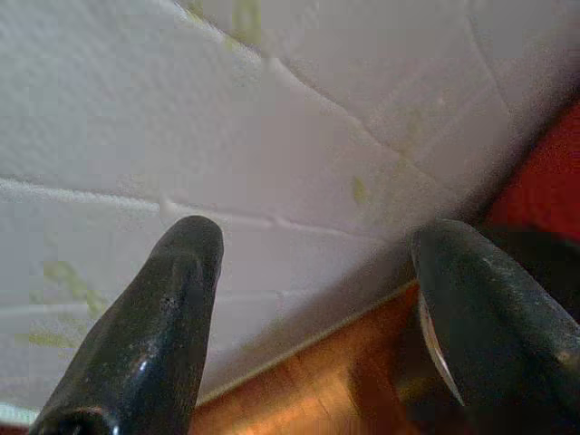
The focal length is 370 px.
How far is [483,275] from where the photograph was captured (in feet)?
0.233

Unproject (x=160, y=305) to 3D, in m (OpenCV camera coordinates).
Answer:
(-0.023, 0.016, 0.063)

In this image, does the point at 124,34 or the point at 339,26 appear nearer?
the point at 124,34

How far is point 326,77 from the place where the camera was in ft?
0.694

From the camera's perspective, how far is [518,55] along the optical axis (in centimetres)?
29.0

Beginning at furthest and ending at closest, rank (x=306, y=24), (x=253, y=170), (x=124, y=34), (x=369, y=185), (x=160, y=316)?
(x=369, y=185)
(x=253, y=170)
(x=306, y=24)
(x=124, y=34)
(x=160, y=316)

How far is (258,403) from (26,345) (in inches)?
16.91

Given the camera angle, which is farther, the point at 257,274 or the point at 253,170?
the point at 257,274

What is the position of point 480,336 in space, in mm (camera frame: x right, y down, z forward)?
(36, 23, 70)

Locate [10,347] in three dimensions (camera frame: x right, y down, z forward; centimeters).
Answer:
(-21.3, 10.0, 27.6)

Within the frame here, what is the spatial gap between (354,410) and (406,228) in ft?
1.192

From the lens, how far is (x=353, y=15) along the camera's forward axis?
189 millimetres

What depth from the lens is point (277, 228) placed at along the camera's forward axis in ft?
1.022

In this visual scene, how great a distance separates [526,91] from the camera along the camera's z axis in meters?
0.340

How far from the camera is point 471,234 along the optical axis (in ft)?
0.285

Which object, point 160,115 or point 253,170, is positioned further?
point 253,170

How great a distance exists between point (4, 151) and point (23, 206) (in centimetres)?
3.6

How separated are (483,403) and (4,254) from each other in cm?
24.1

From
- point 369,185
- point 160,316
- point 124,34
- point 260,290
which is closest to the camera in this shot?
point 160,316

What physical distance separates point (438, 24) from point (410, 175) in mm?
157

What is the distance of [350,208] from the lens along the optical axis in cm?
34.6

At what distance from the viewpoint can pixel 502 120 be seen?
36.2 cm

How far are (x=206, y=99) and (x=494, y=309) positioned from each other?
0.164 m
